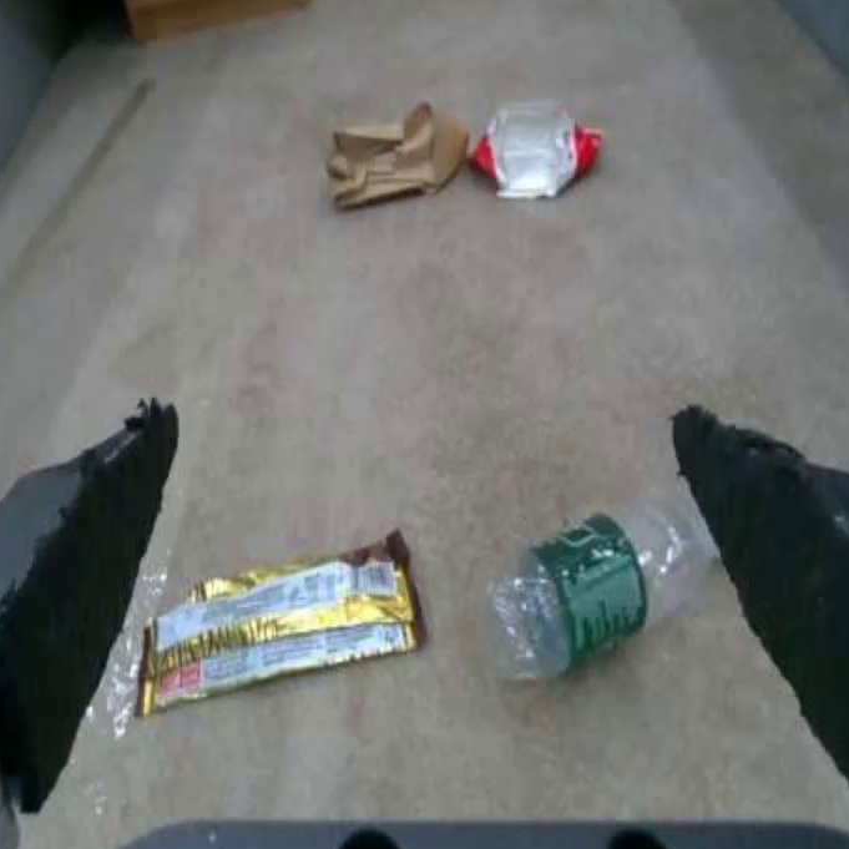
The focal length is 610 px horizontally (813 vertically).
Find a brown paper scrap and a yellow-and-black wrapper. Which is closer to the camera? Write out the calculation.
Brown paper scrap: pixel (395, 156), depth ≈ 73.9 cm
Yellow-and-black wrapper: pixel (283, 633), depth ≈ 42.3 cm
Comparison: 42.3 < 73.9
Answer: yellow-and-black wrapper
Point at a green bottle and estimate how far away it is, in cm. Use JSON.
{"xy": [589, 590], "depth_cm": 34.6}
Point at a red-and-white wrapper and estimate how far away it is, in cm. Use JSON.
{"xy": [536, 150], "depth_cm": 70.1}
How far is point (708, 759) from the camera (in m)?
0.343
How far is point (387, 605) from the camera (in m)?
0.427
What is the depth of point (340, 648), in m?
0.417
